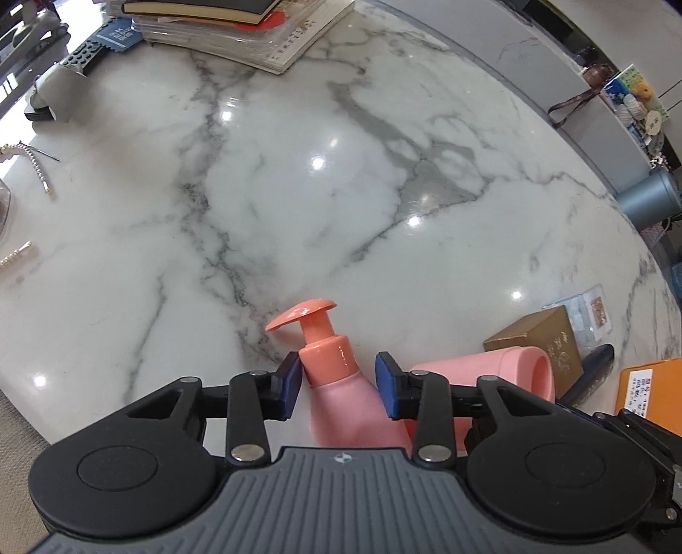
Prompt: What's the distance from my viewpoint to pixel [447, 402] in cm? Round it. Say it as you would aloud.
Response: Eight centimetres.

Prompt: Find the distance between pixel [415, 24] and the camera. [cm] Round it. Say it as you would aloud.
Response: One hundred four centimetres.

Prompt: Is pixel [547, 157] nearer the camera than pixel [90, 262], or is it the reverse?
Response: Pixel [90, 262].

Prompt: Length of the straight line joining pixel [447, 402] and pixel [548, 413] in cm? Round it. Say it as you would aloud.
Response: Three centimetres.

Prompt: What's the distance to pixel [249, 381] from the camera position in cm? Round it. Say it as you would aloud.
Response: Nine centimetres.

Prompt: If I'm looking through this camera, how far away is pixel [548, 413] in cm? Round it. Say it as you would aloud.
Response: Seven centimetres.

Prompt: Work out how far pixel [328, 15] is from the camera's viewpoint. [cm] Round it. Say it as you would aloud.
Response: Twenty-five centimetres.

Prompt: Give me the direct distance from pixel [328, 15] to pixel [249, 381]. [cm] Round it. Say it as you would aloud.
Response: Thirty-six centimetres.

